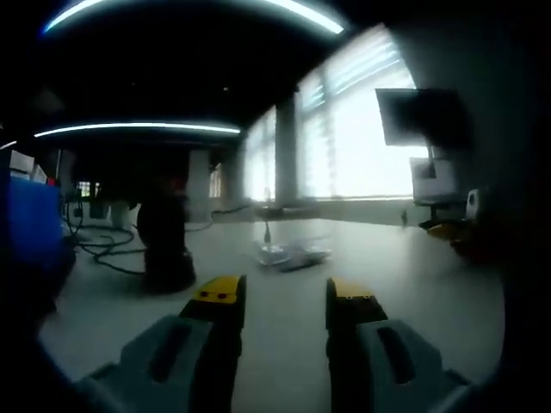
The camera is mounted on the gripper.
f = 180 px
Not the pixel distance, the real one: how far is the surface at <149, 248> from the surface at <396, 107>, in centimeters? 136.3 cm.
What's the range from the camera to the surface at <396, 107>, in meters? 0.883 m.
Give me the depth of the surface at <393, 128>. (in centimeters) 92.5 cm.
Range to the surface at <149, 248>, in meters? 0.224 m.
